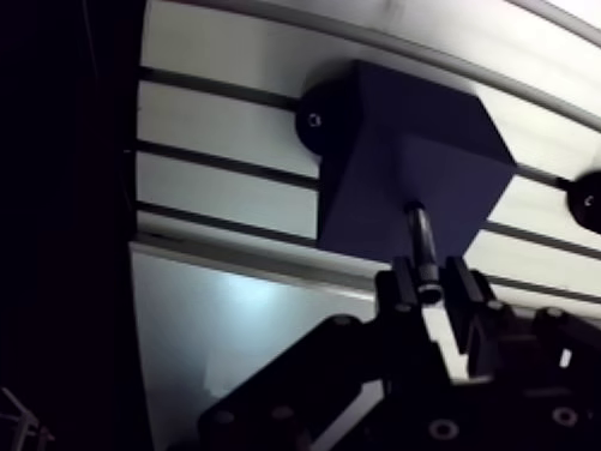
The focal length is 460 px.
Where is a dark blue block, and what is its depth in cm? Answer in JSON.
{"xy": [407, 168], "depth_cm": 19.7}
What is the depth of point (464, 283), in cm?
15.3
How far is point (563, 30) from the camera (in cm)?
21.6
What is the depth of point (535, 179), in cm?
29.0
